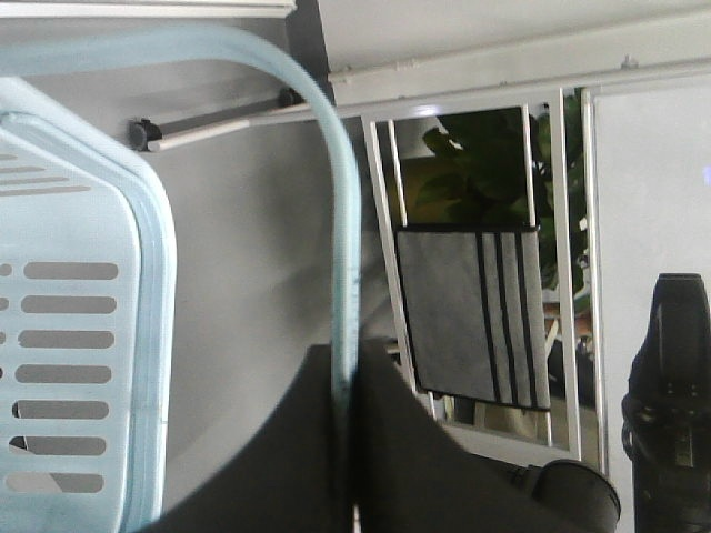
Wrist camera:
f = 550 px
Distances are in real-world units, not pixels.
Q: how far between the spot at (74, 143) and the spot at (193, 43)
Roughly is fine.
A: around 3 in
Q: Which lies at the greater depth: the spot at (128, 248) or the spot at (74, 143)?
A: the spot at (128, 248)
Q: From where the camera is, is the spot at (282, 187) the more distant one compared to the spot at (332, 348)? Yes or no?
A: yes
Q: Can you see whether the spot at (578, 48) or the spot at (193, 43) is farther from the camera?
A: the spot at (578, 48)
